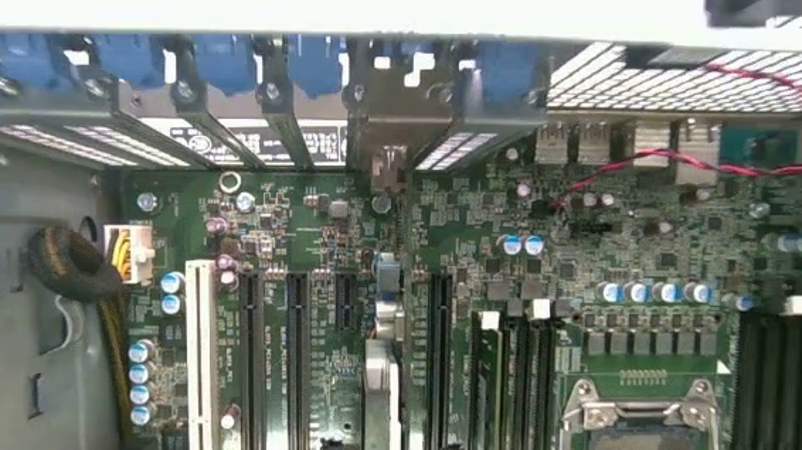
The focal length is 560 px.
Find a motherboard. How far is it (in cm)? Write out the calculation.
Pixel: (556, 319)
Opposite edges: (134, 402), (737, 363)
Span in the image = √((737 − 134)² + (402 − 363)²) = 604 px
True span ≈ 27.1 cm
Depth = focal length × true span / span in the image = 560 × 27.1 / 604 = 25.1 cm
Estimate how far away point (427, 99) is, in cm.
12.7
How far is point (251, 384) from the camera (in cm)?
24.5
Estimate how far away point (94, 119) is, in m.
0.13
